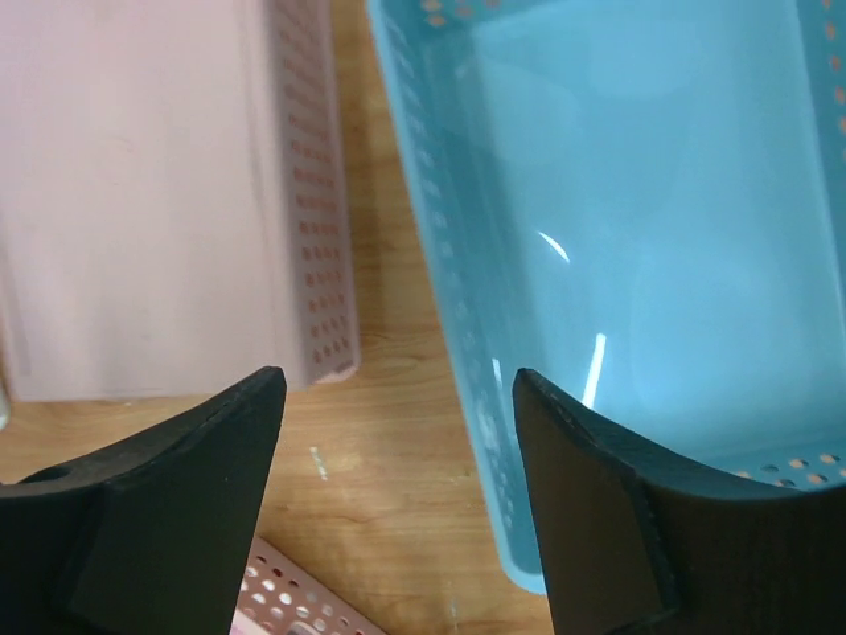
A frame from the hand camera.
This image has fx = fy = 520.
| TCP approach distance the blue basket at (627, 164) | 18.9 centimetres |
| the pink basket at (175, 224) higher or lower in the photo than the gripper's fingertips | Higher |
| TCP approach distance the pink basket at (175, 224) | 13.6 centimetres |
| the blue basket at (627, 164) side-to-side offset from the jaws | 13.3 centimetres to the right |
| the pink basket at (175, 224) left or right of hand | Left |
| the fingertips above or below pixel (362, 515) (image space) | Above |
